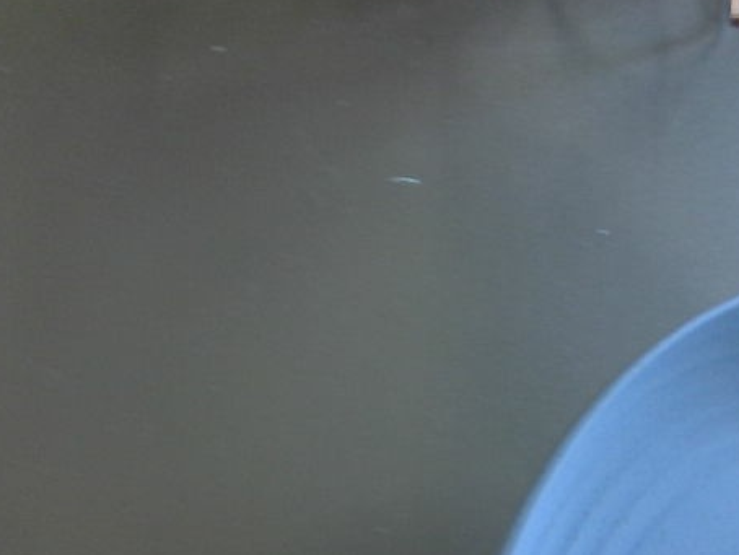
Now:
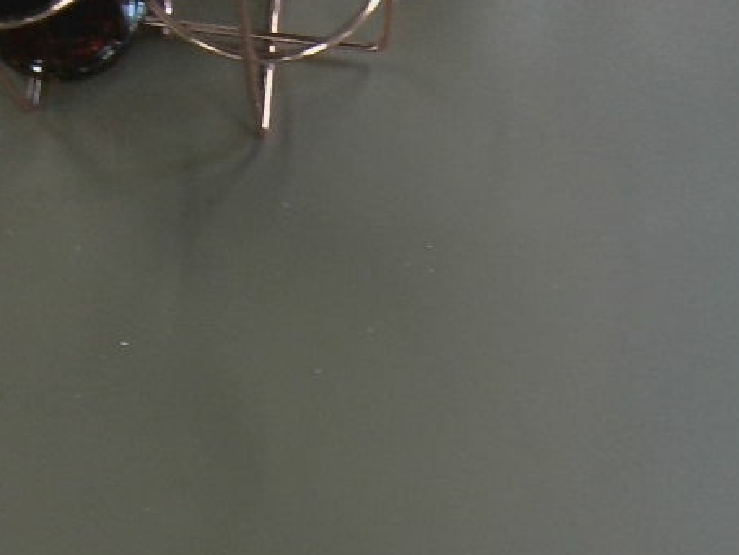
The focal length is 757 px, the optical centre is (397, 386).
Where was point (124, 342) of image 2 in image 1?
[610, 232]
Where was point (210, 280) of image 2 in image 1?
[683, 172]
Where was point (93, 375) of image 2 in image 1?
[583, 265]
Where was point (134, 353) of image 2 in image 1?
[619, 245]
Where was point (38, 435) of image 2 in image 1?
[536, 327]
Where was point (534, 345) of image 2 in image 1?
out of view
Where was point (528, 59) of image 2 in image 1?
out of view
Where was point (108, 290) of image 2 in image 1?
[593, 174]
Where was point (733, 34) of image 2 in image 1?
out of view
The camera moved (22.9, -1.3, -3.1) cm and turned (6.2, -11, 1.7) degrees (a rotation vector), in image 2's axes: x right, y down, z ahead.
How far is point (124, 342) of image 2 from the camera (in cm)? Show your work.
In image 1: (610, 232)
Lens distortion: small
Without the rotation = (610, 232) rotated by (-6.2, 11, -1.7) degrees = (769, 299)
Disparity in x = 769 − 124 = 645 px
Pixels from centre = 769 − 397 = 372 px
Depth = (focal length × move right − pixels from centre × move ahead) ÷ disparity = (757 × 22.9 − 372 × (-3.1)) ÷ 645 = (17335.3 − (-1153.2)) ÷ 645 = 18488.5 ÷ 645 = 28.7 cm
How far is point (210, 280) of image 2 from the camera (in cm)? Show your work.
In image 1: (683, 172)
Lens distortion: small
Without the rotation = (683, 172) rotated by (-6.2, 11, -1.7) degrees = (848, 231)
Disparity in x = 848 − 210 = 638 px
Pixels from centre = 848 − 397 = 451 px
Depth = (focal length × move right − pixels from centre × move ahead) ÷ disparity = (757 × 22.9 − 451 × (-3.1)) ÷ 638 = (17335.3 − (-1398.1)) ÷ 638 = 18733.4 ÷ 638 = 29.4 cm
